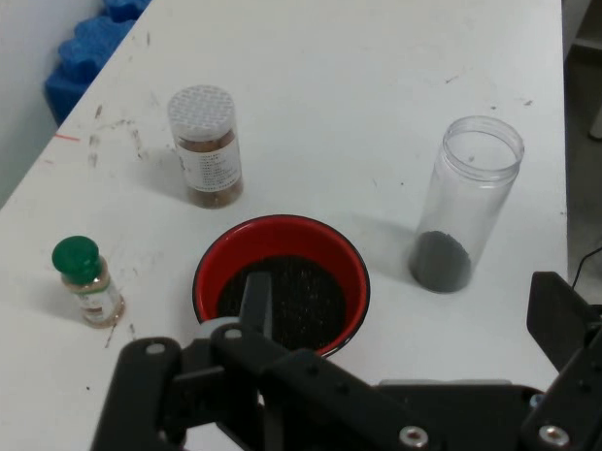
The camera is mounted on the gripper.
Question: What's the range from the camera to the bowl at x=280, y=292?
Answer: 54.2 cm

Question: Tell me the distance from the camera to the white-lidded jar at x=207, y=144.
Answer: 56.6 cm

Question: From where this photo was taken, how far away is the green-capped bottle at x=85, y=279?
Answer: 48.9 cm

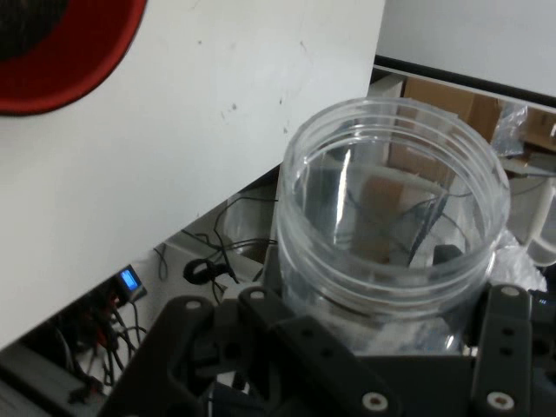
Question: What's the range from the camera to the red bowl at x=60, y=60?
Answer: 28.5 cm

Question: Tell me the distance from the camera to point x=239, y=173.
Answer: 57.9 cm

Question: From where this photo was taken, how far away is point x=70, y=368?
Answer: 67.8 cm

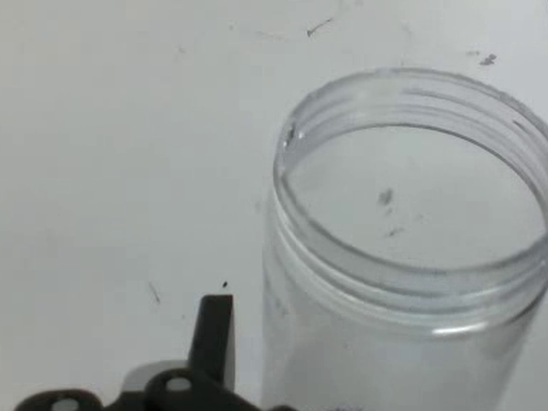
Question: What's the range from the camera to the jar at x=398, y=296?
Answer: 15.9 cm

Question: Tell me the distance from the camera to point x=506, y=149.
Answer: 19.1 cm

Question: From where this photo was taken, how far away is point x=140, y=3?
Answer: 51.9 cm

